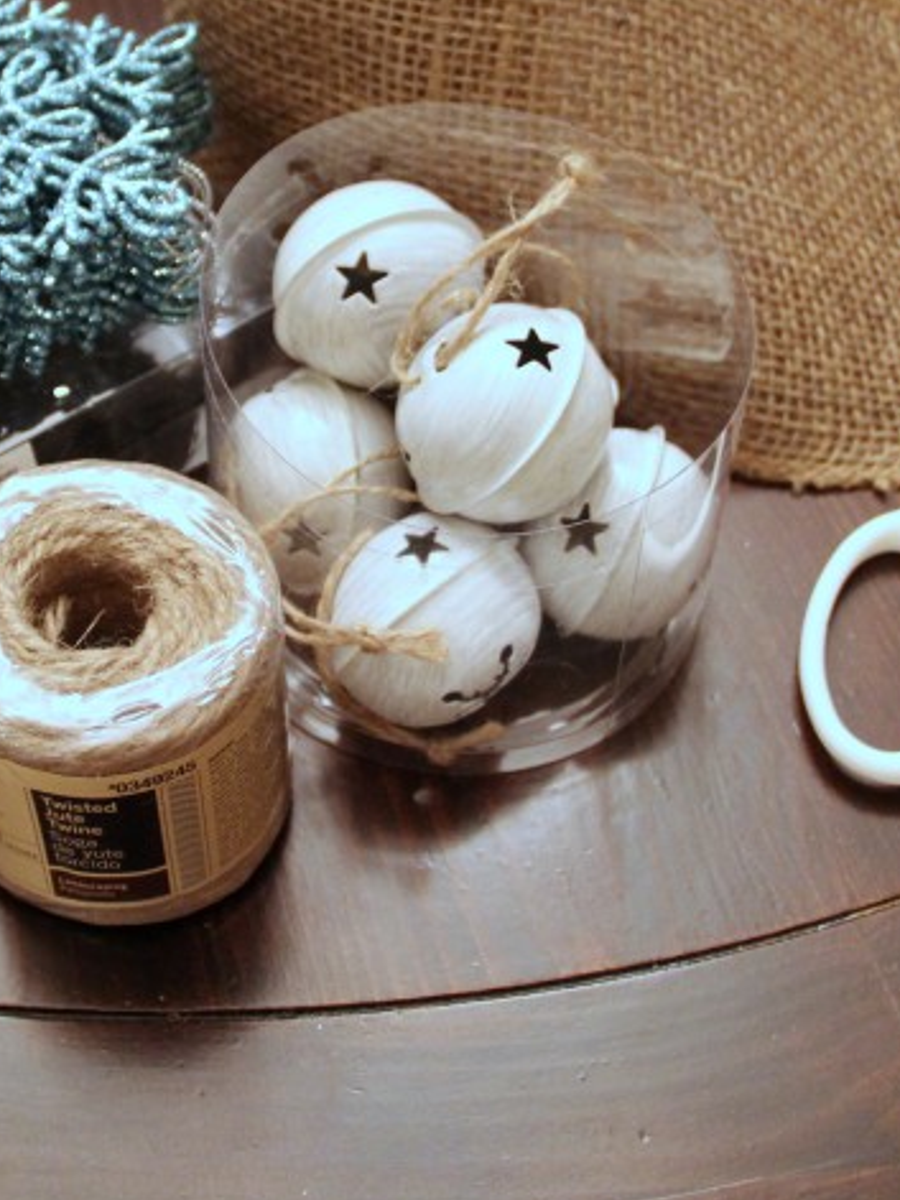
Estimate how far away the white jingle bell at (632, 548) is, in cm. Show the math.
Opposite edges: (620, 429), (620, 644)
Physical span ≈ 5.5 cm
Span in the image = 644 − 429 = 215 px
Focal length ≈ 2190 px
Distance = focal length × physical span / span in the image = 2190 × 5.5 / 215 = 56.0 cm
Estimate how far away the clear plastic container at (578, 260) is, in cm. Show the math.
Opposite edges: (477, 103), (477, 773)
Physical span ≈ 19.6 cm
Span in the image = 773 − 103 = 670 px
Distance = focal length × physical span / span in the image = 2190 × 19.6 / 670 = 64.1 cm
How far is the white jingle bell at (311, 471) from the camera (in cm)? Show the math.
Opposite edges: (232, 395), (338, 559)
Physical span ≈ 5.1 cm
Span in the image = √((338 − 232)² + (559 − 395)²) = 195 px
Distance = focal length × physical span / span in the image = 2190 × 5.1 / 195 = 57.3 cm
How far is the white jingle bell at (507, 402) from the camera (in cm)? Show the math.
Opposite edges: (507, 302), (507, 527)
Physical span ≈ 5.6 cm
Span in the image = 527 − 302 = 225 px
Distance = focal length × physical span / span in the image = 2190 × 5.6 / 225 = 54.5 cm
